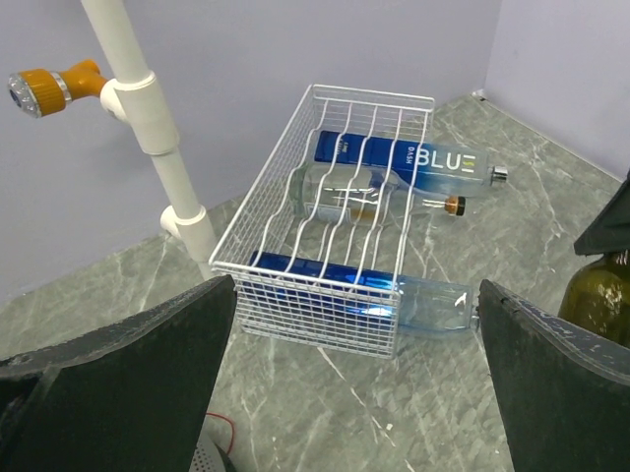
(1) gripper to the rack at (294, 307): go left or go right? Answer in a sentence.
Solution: Horizontally, the rack at (294, 307) is offset from the gripper to the left.
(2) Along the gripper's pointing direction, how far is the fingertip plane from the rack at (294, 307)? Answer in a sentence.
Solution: The fingertips would draw even with the rack at (294, 307) after a forward move of 16.0 cm.
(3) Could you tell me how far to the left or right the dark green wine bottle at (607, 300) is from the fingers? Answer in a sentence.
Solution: For the fingers to line up with the dark green wine bottle at (607, 300), the hand should shift 21.8 cm right.
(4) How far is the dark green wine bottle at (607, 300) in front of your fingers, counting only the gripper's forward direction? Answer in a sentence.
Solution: The axial distance from the jaws to the dark green wine bottle at (607, 300) is 12.0 cm.
